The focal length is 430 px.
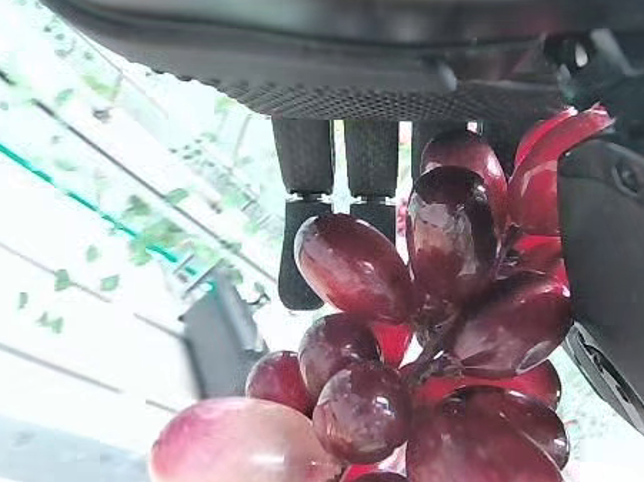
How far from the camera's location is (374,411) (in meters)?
0.081

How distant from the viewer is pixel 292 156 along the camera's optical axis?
137mm

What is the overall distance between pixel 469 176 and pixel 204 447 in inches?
3.05

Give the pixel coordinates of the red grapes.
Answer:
(417, 378)

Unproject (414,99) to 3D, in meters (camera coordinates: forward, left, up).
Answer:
(0.069, -0.015, 0.023)

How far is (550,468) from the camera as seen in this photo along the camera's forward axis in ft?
0.244

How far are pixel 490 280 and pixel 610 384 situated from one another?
0.033 m

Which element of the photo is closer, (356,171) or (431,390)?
(431,390)

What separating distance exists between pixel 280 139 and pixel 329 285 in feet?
0.175

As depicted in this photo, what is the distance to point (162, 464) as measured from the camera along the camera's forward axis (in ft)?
0.307

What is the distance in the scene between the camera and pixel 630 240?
0.055m

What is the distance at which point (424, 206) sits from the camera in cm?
9.2

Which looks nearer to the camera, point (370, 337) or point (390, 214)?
point (370, 337)

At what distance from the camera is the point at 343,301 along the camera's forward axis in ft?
0.327

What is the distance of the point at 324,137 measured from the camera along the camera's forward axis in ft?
0.435

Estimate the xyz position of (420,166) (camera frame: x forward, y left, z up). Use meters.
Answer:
(0.112, -0.026, 0.020)

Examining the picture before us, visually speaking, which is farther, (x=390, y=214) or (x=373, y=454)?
(x=390, y=214)

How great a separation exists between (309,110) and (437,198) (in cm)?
3.2
